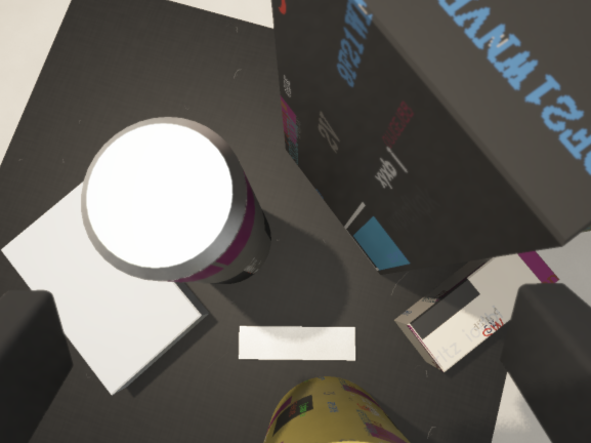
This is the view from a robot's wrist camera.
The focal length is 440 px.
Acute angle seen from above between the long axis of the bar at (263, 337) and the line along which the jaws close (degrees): 1 degree
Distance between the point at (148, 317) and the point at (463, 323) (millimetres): 166 mm
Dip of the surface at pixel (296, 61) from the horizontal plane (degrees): 90 degrees
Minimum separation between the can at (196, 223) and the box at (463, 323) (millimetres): 82 mm
